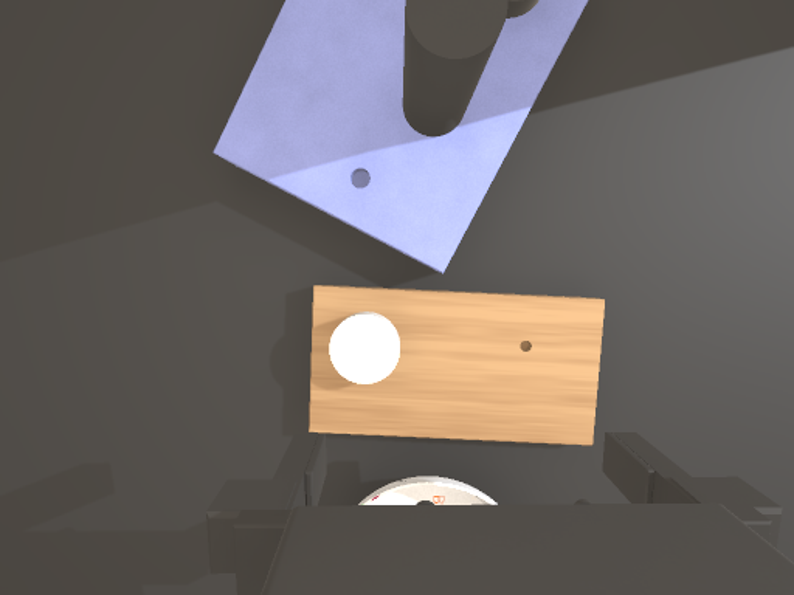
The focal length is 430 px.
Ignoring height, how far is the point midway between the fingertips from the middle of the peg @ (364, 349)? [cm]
4 cm.
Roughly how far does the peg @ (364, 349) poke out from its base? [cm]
1 cm.
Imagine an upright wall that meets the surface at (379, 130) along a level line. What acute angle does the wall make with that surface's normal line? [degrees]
0°.
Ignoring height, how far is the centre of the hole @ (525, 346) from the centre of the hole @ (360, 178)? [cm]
10 cm.
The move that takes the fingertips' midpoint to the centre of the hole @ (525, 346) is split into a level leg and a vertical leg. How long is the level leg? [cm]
4 cm.
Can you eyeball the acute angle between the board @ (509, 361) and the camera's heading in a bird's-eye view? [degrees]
90°.
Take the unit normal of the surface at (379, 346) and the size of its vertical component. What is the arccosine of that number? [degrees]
0°.
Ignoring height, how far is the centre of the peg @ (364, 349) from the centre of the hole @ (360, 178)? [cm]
7 cm.
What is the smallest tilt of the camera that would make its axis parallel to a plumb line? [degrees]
5°.
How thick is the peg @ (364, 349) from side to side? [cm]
3 cm.
